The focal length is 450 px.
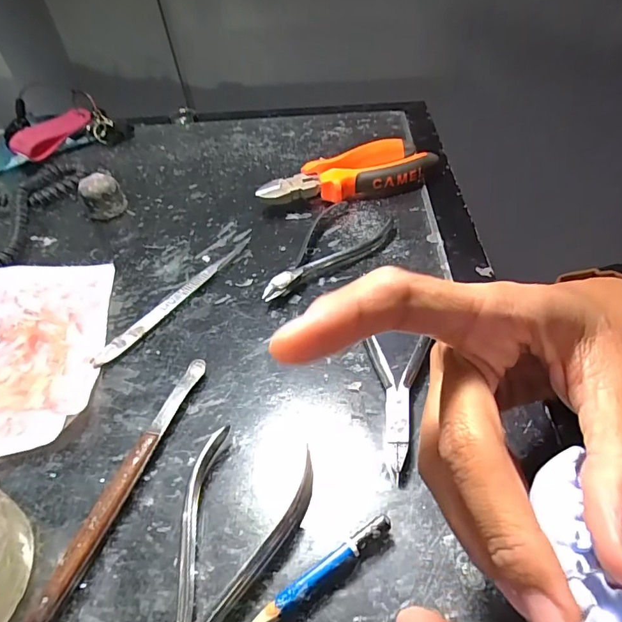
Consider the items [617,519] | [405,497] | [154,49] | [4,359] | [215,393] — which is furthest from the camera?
[154,49]

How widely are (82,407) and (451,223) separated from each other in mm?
282

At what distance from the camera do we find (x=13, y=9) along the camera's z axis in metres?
0.67

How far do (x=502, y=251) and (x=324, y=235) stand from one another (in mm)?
827

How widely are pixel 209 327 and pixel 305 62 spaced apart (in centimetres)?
61.4

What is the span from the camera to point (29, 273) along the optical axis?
324mm

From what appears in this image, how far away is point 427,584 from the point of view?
0.592ft

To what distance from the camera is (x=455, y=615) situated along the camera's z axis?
171 millimetres

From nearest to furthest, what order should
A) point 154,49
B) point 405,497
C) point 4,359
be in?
point 405,497 → point 4,359 → point 154,49

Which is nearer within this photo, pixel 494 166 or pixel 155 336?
pixel 155 336

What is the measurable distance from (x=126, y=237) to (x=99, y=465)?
202 mm

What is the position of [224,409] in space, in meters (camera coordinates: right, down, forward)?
(-0.047, 0.053, 0.248)

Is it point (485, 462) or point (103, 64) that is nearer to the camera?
point (485, 462)

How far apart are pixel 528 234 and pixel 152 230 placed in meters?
0.92

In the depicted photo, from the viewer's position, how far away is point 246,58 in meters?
0.73

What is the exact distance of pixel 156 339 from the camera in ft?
0.95

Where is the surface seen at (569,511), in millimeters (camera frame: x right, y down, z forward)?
(72, 56, 121)

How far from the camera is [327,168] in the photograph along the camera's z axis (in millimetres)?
374

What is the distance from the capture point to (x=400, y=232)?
342 millimetres

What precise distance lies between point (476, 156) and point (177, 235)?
30.18 inches

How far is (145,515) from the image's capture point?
0.693 ft

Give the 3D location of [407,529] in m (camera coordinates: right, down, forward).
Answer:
(0.043, 0.095, 0.195)

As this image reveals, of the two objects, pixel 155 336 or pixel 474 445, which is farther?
pixel 155 336
